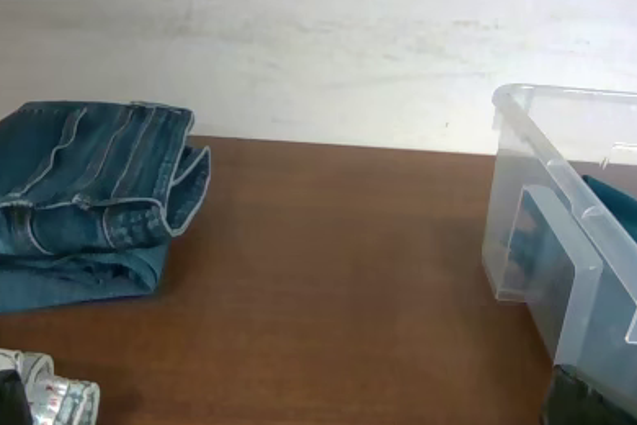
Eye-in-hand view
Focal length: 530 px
Input: After a quarter turn to the right, which edge would the blue garment @ [36, 226] be closer to, the bottom or top?
Output: top
Input: Which edge of the photo, left or right, is the blue garment @ [36, 226] farther from?
Output: right
